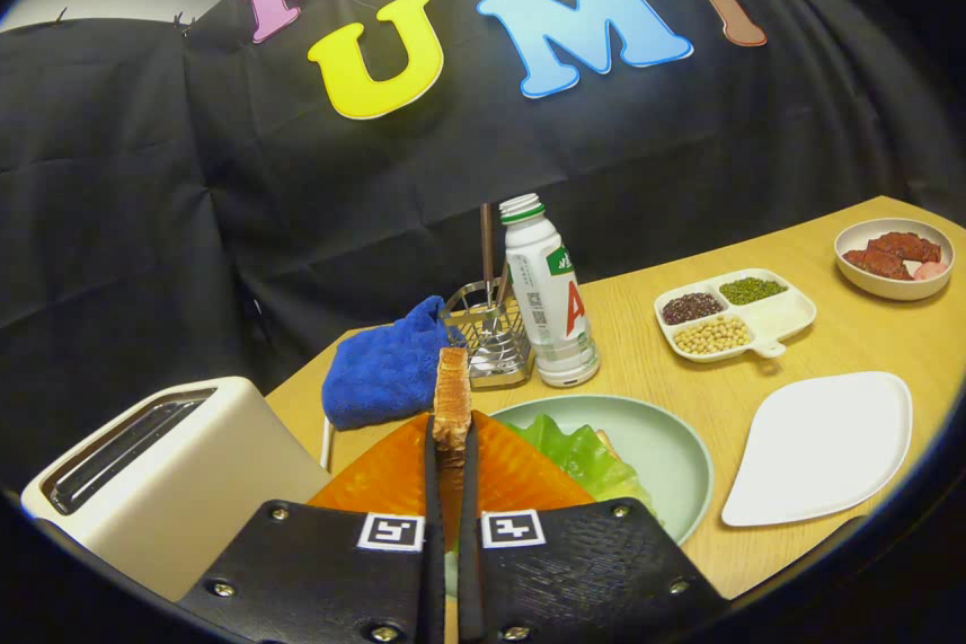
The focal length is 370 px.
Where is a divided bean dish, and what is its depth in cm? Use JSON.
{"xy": [734, 312], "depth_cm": 28.9}
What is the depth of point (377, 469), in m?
0.093
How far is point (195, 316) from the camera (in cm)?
74.2
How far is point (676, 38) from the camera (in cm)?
43.7
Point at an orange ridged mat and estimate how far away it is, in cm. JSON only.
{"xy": [387, 476], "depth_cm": 8.9}
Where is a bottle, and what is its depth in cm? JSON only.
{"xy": [550, 296], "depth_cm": 30.3}
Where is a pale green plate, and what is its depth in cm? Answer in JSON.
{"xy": [674, 448], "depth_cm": 17.7}
